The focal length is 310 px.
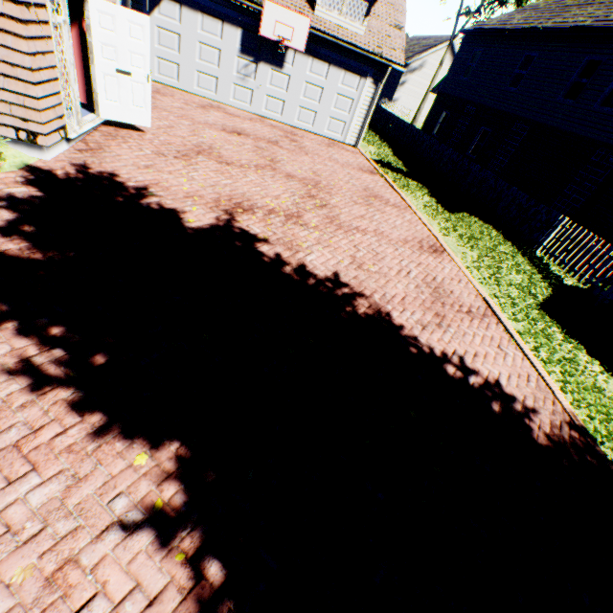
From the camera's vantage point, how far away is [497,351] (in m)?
6.08

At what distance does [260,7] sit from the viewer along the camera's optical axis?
11289 mm

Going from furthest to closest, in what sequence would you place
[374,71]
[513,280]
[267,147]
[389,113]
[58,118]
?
1. [389,113]
2. [374,71]
3. [267,147]
4. [513,280]
5. [58,118]

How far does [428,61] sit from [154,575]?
57088 millimetres

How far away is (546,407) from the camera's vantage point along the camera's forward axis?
538cm

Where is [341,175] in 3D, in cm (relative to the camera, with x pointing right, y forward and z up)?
(124, 1088, 464)

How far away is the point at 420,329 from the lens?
577 centimetres

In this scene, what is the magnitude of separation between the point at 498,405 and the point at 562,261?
766 centimetres

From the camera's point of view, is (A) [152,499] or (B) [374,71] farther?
(B) [374,71]

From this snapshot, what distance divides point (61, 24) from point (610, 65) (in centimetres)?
1820

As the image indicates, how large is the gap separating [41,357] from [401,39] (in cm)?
1698

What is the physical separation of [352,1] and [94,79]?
57.0ft

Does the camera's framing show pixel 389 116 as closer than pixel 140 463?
No

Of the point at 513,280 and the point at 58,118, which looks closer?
the point at 58,118

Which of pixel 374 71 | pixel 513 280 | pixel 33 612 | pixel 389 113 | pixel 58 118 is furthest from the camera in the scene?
pixel 389 113

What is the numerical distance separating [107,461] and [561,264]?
13331 millimetres

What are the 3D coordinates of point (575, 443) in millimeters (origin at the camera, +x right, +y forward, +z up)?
(4390, 5008, -2246)

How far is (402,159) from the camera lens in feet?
52.0

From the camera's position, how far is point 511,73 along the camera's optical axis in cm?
1658

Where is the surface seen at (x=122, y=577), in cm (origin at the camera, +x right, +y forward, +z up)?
(-147, 245, -216)

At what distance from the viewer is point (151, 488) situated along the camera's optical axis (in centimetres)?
289

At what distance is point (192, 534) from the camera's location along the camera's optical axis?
108 inches

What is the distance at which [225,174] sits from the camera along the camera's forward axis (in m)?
7.84
